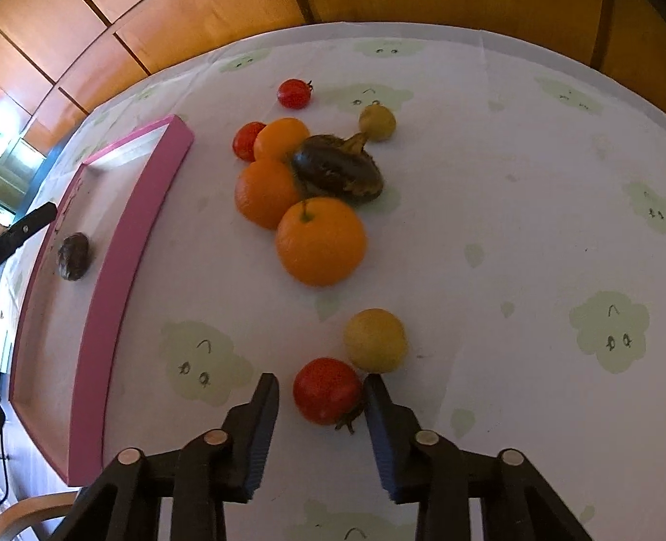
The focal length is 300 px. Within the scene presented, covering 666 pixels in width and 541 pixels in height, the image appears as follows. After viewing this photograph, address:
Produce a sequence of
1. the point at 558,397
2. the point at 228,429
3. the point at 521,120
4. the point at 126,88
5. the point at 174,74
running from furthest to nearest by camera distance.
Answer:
the point at 126,88 > the point at 174,74 > the point at 521,120 > the point at 558,397 > the point at 228,429

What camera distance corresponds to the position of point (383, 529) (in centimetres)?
9.1

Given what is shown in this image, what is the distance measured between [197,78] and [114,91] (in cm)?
44.3

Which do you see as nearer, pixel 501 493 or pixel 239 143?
pixel 501 493

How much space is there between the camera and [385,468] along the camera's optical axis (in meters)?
0.070

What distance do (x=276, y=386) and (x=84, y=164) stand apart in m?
0.364

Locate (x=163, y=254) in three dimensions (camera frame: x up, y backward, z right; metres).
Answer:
(0.014, -0.180, -0.117)

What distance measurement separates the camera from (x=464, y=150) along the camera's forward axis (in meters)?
0.160

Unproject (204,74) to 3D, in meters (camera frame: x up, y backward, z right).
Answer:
(0.266, -0.298, -0.163)

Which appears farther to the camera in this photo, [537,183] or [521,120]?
[521,120]

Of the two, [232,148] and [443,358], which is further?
[232,148]

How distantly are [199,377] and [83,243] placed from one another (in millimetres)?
173

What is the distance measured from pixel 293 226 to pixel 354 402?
3.04 inches

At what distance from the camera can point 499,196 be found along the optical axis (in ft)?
0.470

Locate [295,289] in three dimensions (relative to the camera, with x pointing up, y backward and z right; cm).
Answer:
(-0.9, -14.8, -1.9)

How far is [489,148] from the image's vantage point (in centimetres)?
15.7

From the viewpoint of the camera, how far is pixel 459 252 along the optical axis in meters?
0.136

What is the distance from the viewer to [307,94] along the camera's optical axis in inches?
7.85

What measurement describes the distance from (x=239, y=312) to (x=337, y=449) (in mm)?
86

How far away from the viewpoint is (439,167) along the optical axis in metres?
0.159

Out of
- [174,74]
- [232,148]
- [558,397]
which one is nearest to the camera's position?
[558,397]

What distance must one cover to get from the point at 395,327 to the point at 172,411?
0.427ft

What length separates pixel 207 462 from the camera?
5.8 centimetres
